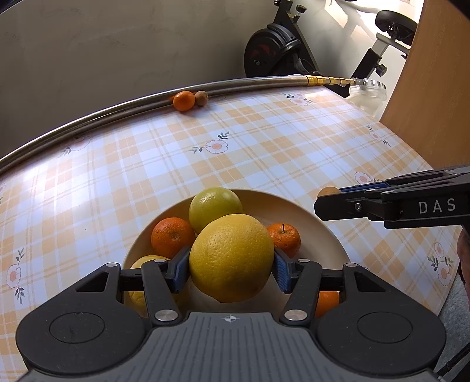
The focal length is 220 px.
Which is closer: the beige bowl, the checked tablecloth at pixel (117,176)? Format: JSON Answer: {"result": "beige bowl"}
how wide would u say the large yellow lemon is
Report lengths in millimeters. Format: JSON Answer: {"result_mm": 46}
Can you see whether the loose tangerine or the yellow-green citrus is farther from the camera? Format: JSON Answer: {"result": "loose tangerine"}
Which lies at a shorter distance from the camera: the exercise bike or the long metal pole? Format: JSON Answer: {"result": "long metal pole"}
